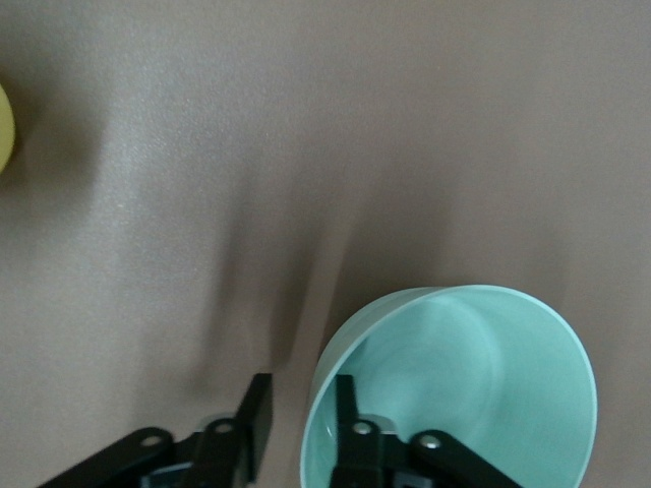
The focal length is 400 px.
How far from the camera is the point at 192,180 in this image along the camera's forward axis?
15.5cm

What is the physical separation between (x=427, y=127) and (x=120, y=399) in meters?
0.174

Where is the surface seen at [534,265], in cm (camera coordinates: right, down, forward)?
(10.2, 0.9, 19.4)

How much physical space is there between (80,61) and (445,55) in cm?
14.3

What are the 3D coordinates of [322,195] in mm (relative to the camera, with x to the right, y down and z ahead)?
(-2, -22, 167)

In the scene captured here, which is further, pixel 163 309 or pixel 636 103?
pixel 636 103

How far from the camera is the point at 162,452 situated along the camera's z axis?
0.106 meters

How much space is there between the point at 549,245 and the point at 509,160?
4.9cm

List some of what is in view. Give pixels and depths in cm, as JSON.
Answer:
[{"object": "bowl", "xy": [458, 386], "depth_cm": 19.0}]

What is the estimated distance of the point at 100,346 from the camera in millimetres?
157

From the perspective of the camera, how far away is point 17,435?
15.6 cm

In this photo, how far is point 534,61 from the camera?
0.583 feet

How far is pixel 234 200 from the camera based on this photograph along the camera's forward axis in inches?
6.29

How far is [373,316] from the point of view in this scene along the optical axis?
0.155 m

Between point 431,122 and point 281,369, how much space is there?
12.7 cm

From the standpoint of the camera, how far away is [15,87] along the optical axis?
0.138m

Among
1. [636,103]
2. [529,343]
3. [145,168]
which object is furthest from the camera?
[636,103]
